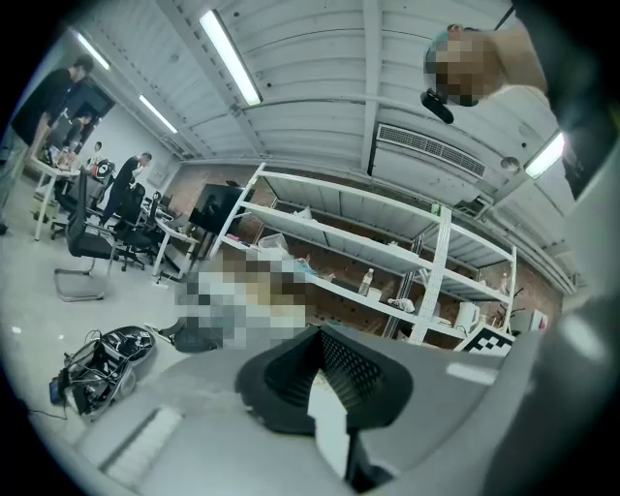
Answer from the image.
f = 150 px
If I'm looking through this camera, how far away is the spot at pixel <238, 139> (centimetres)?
219.1
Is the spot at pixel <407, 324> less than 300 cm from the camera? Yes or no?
Yes.
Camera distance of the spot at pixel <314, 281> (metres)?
1.052
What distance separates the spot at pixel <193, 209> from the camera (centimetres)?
179.5
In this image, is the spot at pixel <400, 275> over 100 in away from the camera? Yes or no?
No.
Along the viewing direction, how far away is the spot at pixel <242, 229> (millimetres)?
2003
